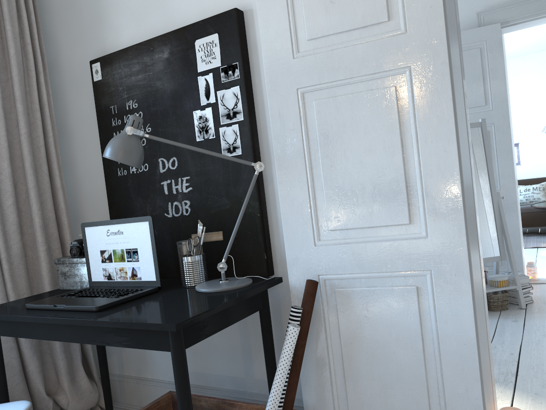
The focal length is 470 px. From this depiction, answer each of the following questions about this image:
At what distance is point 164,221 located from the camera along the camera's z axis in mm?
2335

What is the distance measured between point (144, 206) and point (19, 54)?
106cm

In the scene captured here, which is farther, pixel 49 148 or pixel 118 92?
pixel 49 148

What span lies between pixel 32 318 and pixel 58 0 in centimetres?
185

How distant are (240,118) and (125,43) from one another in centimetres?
86

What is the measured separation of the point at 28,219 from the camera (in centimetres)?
248

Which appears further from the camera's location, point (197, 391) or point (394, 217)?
point (197, 391)

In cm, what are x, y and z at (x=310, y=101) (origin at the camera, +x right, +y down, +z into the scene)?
(14, -43, 179)

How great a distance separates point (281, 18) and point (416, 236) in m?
0.95

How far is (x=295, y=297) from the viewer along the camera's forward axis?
6.14 ft

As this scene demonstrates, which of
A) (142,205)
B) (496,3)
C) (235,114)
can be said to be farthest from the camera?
(496,3)

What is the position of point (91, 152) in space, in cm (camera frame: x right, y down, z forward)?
(-101, -34, 264)

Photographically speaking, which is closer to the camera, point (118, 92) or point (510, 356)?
point (118, 92)

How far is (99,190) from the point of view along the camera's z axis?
2.63 m

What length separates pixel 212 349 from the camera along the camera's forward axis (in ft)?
7.67

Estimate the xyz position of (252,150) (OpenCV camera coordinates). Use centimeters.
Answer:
(-9, -27, 204)

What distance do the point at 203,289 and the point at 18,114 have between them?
1.44 metres

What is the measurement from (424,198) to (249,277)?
85 centimetres

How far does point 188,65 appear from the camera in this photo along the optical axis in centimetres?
217

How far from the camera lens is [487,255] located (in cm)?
372

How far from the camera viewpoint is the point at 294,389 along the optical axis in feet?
5.76

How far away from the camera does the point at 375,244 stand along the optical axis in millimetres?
1740

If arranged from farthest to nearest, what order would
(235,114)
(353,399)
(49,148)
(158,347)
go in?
(49,148)
(235,114)
(353,399)
(158,347)
